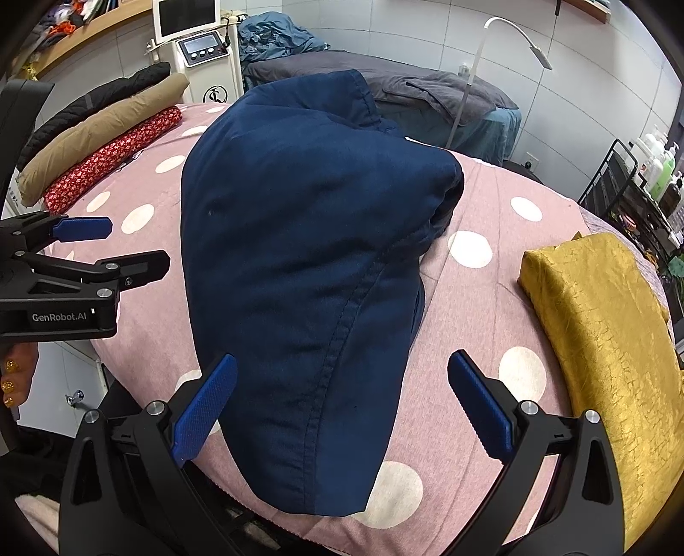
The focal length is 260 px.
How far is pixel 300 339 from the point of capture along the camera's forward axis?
0.154 metres

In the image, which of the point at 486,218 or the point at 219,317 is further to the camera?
the point at 486,218

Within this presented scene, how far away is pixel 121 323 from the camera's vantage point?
10.37 inches

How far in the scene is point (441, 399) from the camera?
9.18 inches

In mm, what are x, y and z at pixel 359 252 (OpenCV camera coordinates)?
(10, -14, 150)

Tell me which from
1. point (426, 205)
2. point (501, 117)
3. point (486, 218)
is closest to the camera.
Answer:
point (426, 205)

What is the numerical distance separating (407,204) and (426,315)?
0.585ft

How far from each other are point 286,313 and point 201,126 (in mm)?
729

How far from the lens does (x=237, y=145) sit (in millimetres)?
165

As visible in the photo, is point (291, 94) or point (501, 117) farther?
point (501, 117)

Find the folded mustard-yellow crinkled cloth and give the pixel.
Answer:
[599,317]

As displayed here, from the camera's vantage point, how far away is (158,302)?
28.7 cm

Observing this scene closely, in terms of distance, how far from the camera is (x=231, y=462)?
189 mm

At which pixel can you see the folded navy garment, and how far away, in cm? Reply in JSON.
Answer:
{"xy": [299, 257], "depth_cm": 15.4}

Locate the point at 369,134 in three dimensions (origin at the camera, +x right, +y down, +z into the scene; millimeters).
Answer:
(18, -96, 159)

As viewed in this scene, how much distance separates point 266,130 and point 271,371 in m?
0.167

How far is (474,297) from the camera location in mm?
303

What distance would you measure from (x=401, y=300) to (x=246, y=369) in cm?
11.3

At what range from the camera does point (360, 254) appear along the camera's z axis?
150 mm
